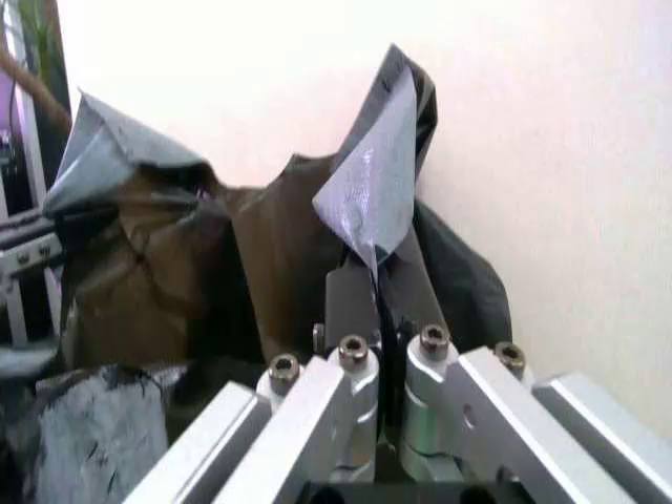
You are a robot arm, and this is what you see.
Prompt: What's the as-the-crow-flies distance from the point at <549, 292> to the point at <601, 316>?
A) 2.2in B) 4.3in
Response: A) 2.2in

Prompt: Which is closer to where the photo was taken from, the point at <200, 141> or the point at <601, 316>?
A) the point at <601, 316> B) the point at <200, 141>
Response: A) the point at <601, 316>

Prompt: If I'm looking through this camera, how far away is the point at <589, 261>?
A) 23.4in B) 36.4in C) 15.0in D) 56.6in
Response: C) 15.0in

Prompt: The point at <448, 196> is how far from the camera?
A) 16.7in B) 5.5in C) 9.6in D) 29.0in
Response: A) 16.7in

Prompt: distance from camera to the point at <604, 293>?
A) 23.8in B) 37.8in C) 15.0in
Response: C) 15.0in

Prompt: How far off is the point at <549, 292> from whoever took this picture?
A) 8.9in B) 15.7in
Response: B) 15.7in

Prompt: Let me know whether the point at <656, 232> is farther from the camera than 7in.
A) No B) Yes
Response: B) Yes

